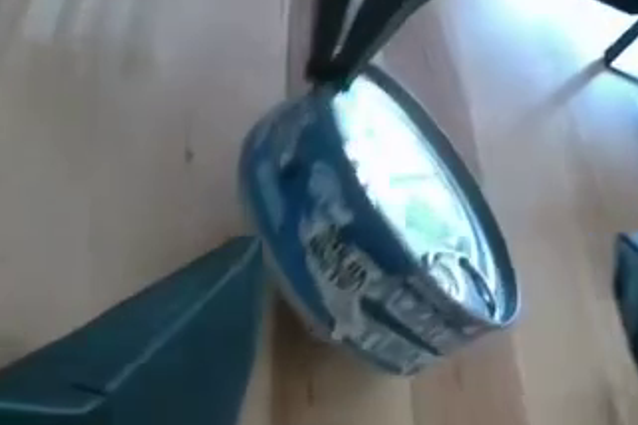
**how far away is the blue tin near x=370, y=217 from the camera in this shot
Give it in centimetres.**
About 14 cm

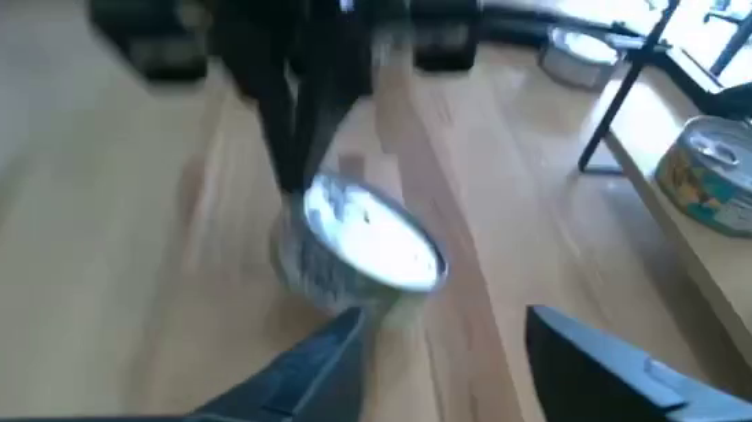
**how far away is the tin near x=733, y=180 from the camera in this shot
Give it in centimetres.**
About 26 cm

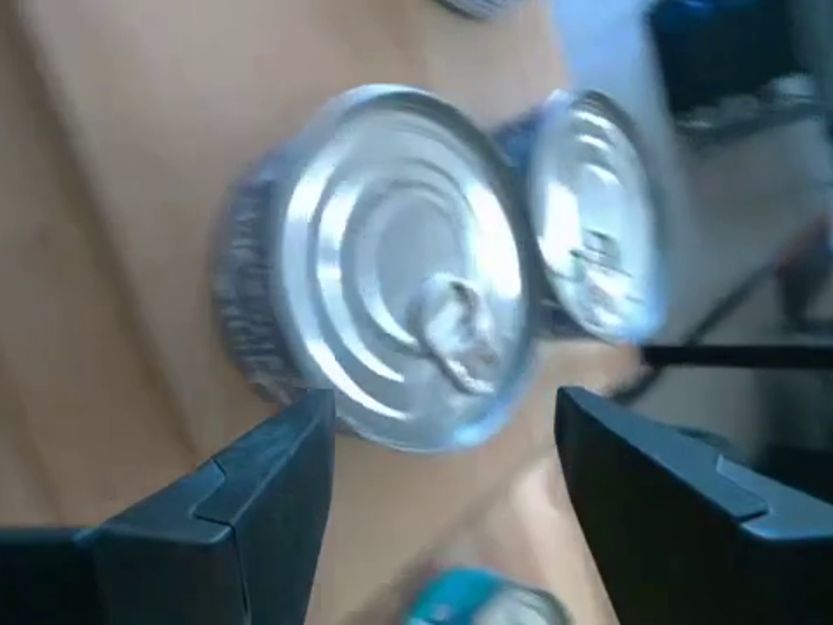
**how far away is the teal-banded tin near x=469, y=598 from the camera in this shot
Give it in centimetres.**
About 20 cm

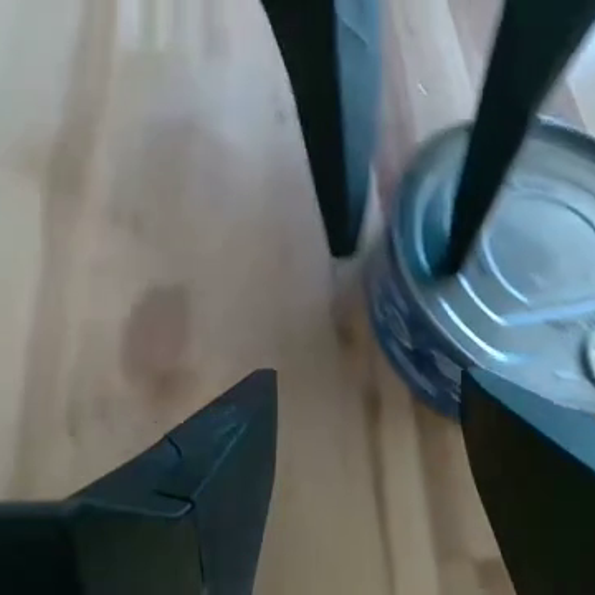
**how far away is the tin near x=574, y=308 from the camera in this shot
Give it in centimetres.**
About 13 cm

